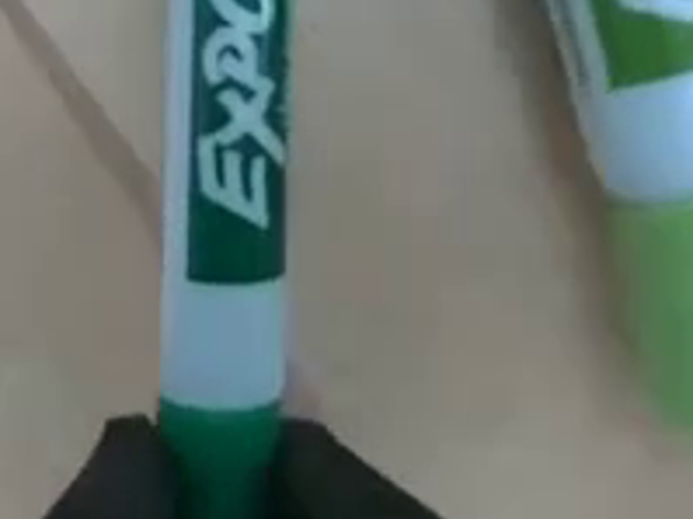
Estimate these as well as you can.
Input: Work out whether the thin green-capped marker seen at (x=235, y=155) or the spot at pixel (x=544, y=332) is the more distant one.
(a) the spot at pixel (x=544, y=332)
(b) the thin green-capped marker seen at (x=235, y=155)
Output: (a)
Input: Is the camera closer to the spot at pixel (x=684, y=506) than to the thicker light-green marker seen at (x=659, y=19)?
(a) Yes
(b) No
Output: (b)
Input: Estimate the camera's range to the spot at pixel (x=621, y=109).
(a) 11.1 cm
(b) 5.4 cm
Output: (a)
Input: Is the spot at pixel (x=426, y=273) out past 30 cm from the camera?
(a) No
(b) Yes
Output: (a)
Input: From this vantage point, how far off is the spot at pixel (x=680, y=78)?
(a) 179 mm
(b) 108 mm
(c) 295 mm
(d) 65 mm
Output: (b)
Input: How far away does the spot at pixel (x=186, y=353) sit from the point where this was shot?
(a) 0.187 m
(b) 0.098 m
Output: (b)
